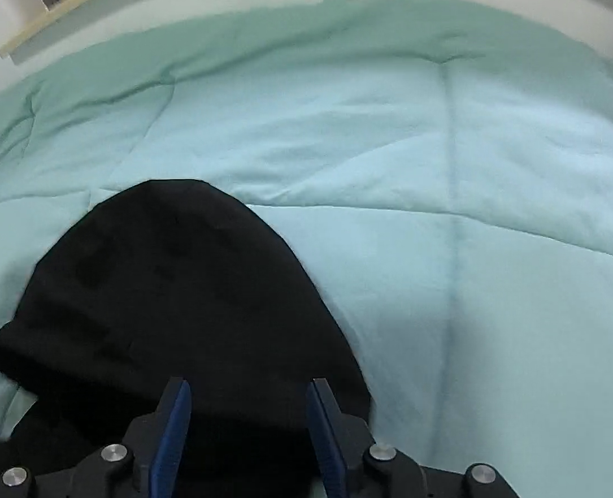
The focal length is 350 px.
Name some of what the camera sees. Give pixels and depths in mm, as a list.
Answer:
- pale mint quilt (505, 193): 344 mm

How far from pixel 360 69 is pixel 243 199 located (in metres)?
0.284

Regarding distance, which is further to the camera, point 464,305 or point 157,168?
point 157,168

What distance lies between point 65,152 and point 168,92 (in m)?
0.230

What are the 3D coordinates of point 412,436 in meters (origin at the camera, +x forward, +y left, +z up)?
(0.232, -0.087, -0.139)

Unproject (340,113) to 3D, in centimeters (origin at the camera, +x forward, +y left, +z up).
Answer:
(43.1, -4.9, 17.6)

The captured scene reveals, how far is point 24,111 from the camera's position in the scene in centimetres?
61.0

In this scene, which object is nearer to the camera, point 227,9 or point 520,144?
point 520,144

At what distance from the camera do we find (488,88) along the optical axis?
422 millimetres

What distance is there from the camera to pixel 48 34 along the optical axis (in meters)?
0.516

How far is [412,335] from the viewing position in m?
0.281

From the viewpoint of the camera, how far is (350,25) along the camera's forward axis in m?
0.484

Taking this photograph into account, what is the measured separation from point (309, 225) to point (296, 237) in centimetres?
1.9

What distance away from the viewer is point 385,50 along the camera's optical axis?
469mm

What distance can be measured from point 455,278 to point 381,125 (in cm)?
21.3

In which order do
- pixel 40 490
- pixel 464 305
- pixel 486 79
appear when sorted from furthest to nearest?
pixel 486 79
pixel 464 305
pixel 40 490

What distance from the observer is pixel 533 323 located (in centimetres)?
26.5

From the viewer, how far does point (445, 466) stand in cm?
21.3
